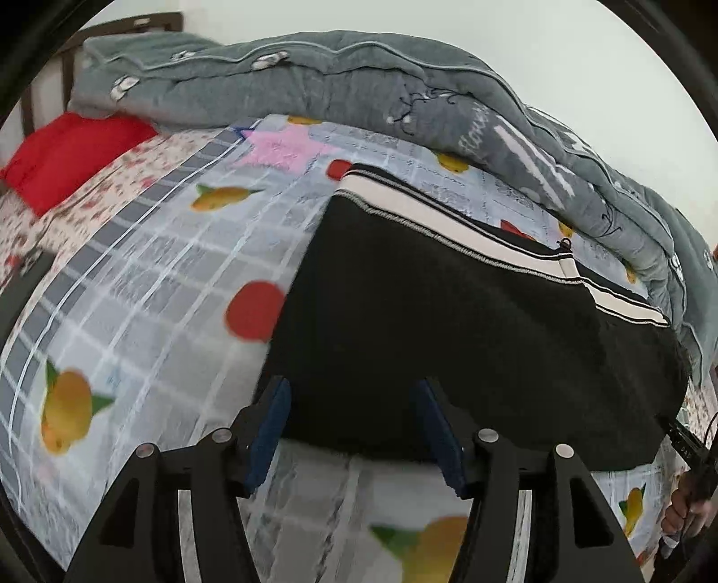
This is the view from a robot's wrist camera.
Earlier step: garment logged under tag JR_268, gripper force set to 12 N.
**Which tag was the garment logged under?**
JR_268

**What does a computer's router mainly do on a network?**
Forwards data between networks

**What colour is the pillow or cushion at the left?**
It is red.

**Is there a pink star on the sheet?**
Yes, there is.

**distance camera point (268, 181)**
0.268 metres

**What's the depth of the bulky grey quilt @ (359, 85) in this frame?**
0.339 metres

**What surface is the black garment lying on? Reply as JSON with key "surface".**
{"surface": "bed"}

